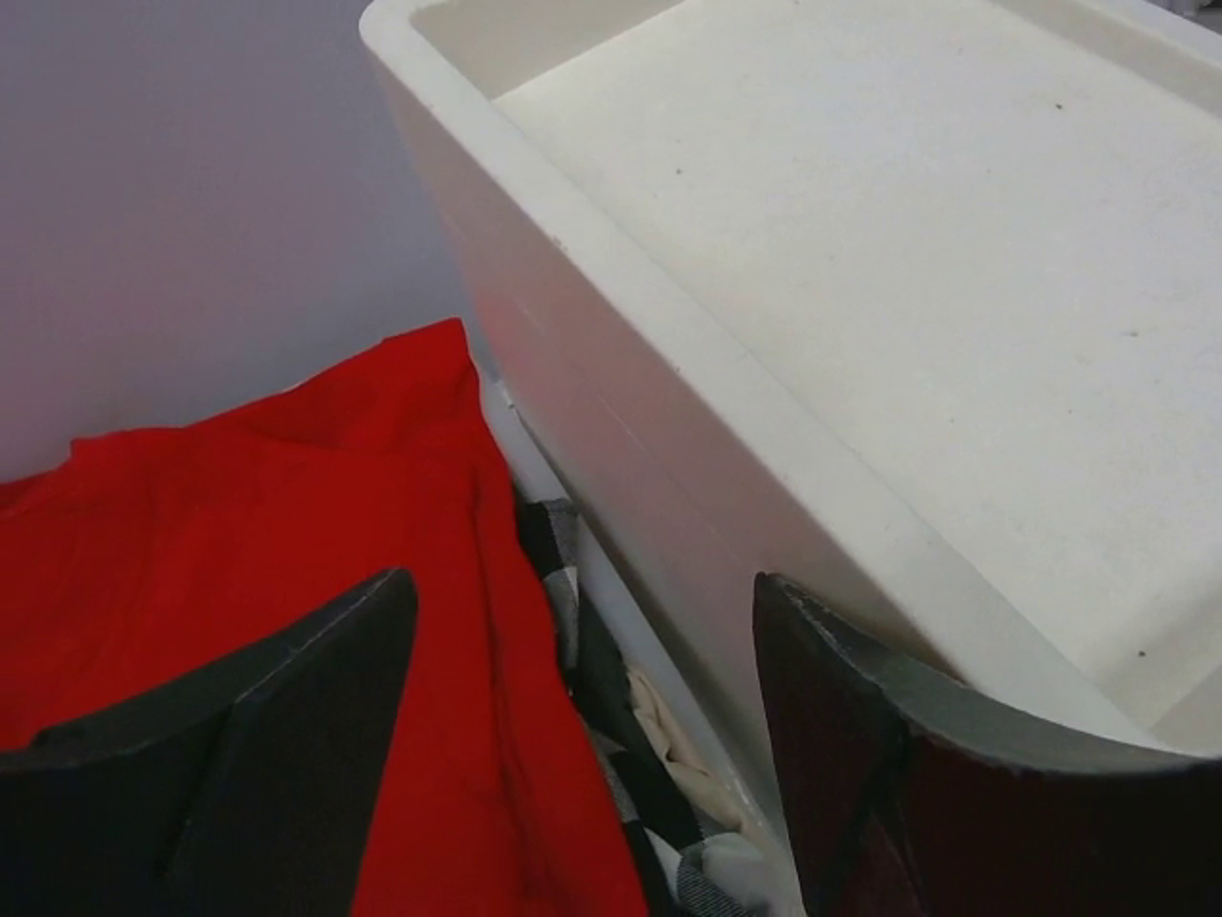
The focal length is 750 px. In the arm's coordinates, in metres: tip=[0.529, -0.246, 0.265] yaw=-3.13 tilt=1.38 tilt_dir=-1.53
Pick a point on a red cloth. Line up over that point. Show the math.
Red cloth: at (249, 554)
Going straight down, the gripper lands at: (651, 727)
Error right in the picture ≈ -0.175 m
Error up in the picture ≈ 0.079 m
Picture right, in the arm's axes = (cos(yaw), sin(yaw)) = (cos(-3.13), sin(-3.13)) = (-1.000, -0.012)
Picture up, in the arm's axes = (-sin(yaw), cos(yaw)) = (0.012, -1.000)
Move = error right × picture right + error up × picture up = -0.175 × (-1.000, -0.012) + 0.079 × (0.012, -1.000) = (0.176, -0.077) m
New position = tip + move = (0.529, -0.246) + (0.176, -0.077) = (0.705, -0.323) m
Length of the move = √(0.176² + (-0.077)²) = 0.192 m
Lined up to begin with (within 0.02 m)? 0.192 ≥ 0.02, so no
